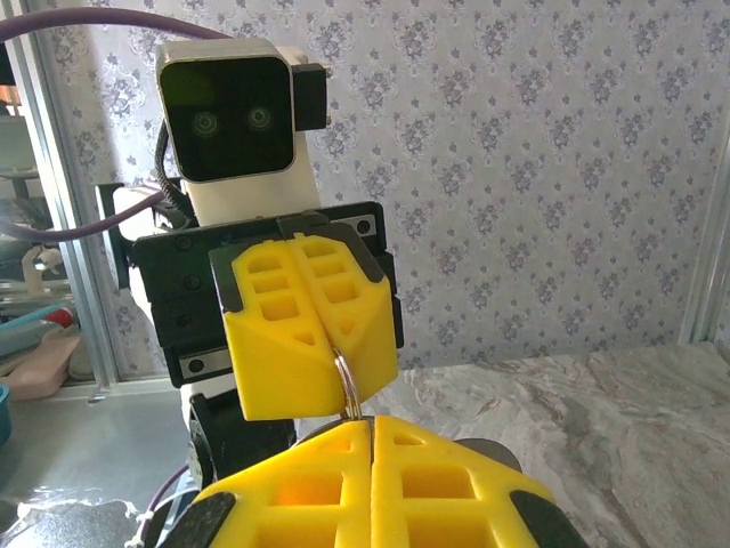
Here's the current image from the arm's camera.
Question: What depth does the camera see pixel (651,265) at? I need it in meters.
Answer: It's roughly 0.770 meters from the lens.

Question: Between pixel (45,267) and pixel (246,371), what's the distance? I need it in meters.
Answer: Approximately 1.118 meters.

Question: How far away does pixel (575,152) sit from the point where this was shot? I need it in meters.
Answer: Roughly 0.692 meters.

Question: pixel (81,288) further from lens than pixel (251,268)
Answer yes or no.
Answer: Yes.

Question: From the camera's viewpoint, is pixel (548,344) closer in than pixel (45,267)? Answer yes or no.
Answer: Yes.

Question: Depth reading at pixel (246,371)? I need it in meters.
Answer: It's 0.119 meters away.

